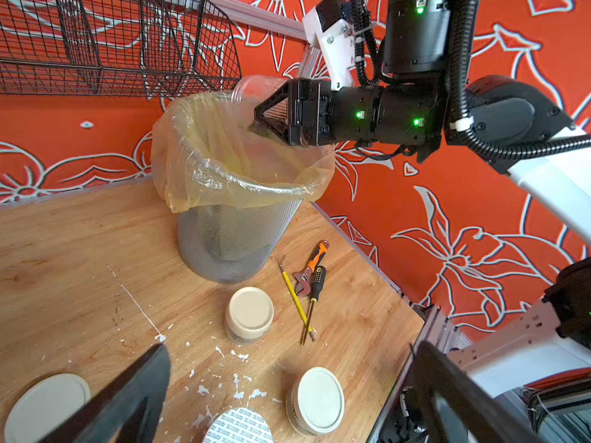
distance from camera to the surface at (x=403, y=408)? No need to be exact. The camera is separated from the surface at (x=403, y=408) by 0.50 meters.
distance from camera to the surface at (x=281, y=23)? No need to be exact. The camera is separated from the surface at (x=281, y=23) by 0.62 meters.
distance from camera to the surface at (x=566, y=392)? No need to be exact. The camera is separated from the surface at (x=566, y=392) by 0.60 meters.
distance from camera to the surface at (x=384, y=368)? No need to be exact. The camera is separated from the surface at (x=384, y=368) by 0.56 meters.
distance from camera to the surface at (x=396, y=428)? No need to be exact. The camera is separated from the surface at (x=396, y=428) by 0.49 meters.
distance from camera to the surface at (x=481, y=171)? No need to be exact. The camera is separated from the surface at (x=481, y=171) by 0.59 meters.
